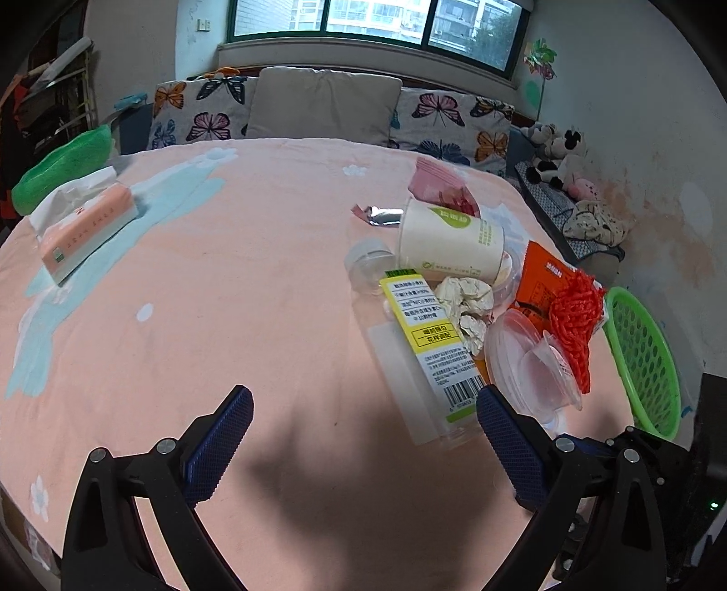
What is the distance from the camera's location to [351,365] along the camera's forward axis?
19.7 cm

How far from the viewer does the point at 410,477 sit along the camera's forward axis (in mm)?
151

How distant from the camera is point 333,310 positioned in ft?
0.74

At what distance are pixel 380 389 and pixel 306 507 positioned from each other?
0.09 meters

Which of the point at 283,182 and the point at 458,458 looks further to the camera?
the point at 283,182

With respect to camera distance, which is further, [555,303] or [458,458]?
[555,303]

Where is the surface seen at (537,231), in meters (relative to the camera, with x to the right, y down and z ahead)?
(0.290, -0.129, 0.386)

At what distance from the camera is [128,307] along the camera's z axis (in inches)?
7.58

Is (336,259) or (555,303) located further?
(336,259)

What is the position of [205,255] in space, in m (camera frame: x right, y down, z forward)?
(-0.156, -0.054, 0.244)

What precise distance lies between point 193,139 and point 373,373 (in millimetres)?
1201

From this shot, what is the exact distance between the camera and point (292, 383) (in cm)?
18.1

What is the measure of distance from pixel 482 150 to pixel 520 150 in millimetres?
311

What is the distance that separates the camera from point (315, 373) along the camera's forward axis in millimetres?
188

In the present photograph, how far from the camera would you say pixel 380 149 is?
470 mm

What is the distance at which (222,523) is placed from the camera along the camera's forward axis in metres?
0.11

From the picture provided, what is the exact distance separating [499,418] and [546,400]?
126 mm

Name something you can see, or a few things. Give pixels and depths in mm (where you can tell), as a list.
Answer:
- green mesh basket (645, 359)
- tissue pack (86, 227)
- yellow label (420, 345): 151 mm
